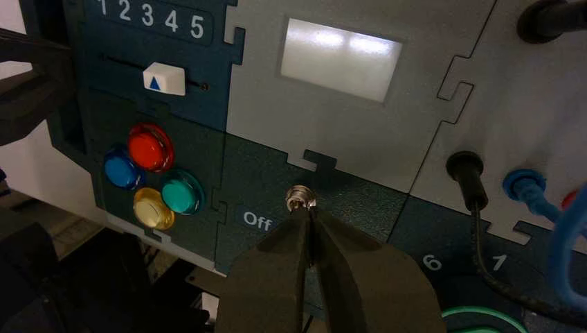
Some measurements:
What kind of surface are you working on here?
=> A grey and dark control panel
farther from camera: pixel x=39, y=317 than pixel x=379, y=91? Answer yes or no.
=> Yes
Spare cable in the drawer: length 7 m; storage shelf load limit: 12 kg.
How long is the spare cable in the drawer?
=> 7 m
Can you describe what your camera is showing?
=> Your gripper is at a metal toggle switch on a panel that also has a white slider, four coloured round buttons, a pale rectangular window and plugged-in cables.
